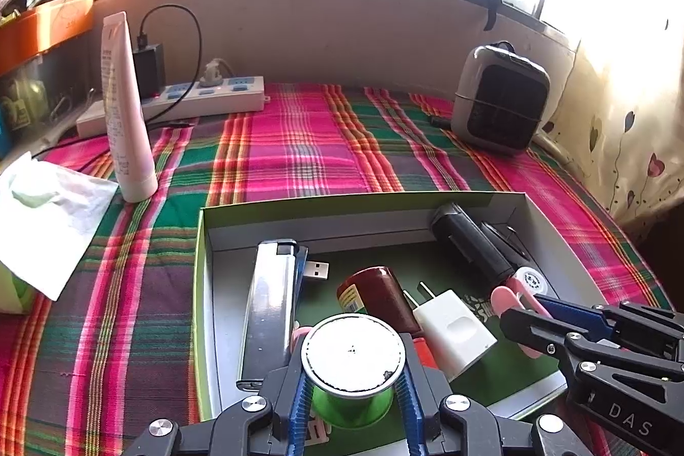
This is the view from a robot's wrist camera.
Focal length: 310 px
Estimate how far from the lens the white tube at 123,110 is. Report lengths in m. It's 0.148 m away.
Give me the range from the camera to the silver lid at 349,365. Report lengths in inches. 3.8 in, roughly.
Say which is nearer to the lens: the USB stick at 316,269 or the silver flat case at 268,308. The silver flat case is the nearer one.
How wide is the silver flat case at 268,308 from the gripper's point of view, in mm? Approximately 22 mm.
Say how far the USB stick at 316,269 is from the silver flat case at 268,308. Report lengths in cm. The distance is about 4.8 cm.
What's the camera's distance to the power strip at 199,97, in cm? I'd estimate 29.7 cm.
